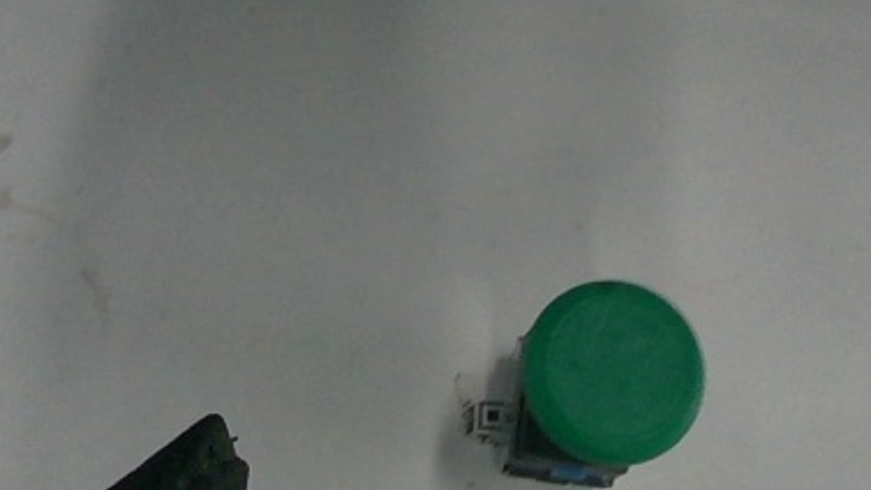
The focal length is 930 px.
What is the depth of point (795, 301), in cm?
27.9
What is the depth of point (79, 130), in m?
0.26
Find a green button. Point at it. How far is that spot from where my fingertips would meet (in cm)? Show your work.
Where the fingertips would meet: pixel (622, 452), depth ~ 10.1 cm
Green button: pixel (611, 357), depth ~ 18.5 cm
Forward = object depth - fingertip depth = 18.5 - 10.1 = 8.4 cm
Right of the fingertips ~ 0.5 cm
Down from the fingertips ~ 0.0 cm
Straight-line distance = sqrt(forward**2 + right**2 + down**2) = sqrt(8.4**2 + 0.5**2 + 0.0**2) = 8.4 cm
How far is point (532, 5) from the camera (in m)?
0.30
